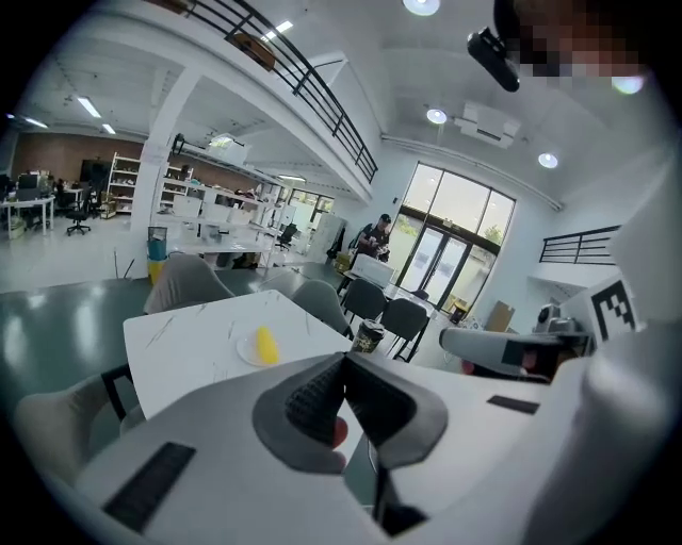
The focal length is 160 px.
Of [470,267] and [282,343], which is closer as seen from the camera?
[282,343]

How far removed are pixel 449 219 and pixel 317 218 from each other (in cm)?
460.3

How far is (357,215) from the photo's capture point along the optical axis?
200.25 inches

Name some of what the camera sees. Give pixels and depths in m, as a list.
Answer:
- cob [264, 344]: 0.456 m

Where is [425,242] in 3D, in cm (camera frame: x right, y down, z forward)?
(258.2, -96.6, 461.6)

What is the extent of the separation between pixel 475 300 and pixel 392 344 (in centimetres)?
372.5

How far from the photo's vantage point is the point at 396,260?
500.7 centimetres

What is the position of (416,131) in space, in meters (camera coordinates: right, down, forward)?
(2.289, -4.416, 3.767)

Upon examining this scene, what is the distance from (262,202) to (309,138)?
1333 mm

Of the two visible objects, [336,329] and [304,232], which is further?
[304,232]

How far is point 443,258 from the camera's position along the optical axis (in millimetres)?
4434

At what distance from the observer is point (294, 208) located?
589.8 cm

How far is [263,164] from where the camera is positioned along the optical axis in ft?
14.822

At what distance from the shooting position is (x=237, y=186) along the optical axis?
5.053 meters

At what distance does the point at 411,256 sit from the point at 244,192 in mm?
4617

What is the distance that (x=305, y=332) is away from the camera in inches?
24.88

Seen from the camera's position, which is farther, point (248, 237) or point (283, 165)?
point (283, 165)

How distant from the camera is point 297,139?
2090 mm
